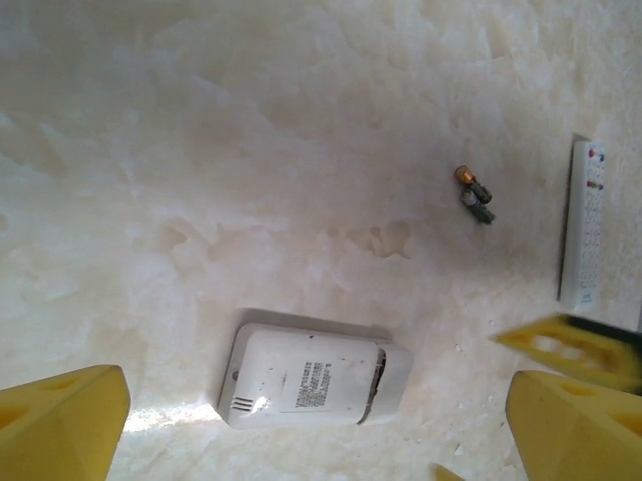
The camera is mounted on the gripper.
(1) If the gripper's shell got scuffed by the batteries at (473, 195), which side, right or left in the camera's view, would the scuff most likely be on?
Solution: right
(2) If the batteries at (473, 195) tows the remote control at (584, 225) behind it, which way is the pair heading in the image, left or right?
Solution: left
(3) Where, right or left, would the remote control at (584, 225) be in a left-right mirrored copy of the picture?
Solution: left
